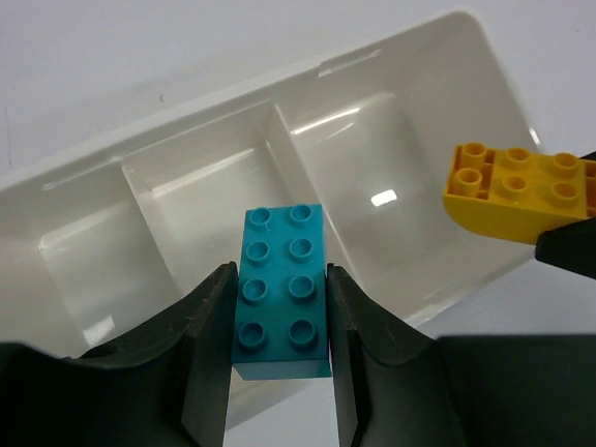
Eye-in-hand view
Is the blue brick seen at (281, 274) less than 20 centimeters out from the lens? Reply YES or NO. YES.
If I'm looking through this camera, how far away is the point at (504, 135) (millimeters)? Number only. 239
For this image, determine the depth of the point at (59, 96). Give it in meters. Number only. 0.266
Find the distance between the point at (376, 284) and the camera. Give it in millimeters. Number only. 292
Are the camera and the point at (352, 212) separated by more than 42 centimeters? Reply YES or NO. NO.
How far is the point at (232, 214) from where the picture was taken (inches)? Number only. 10.9
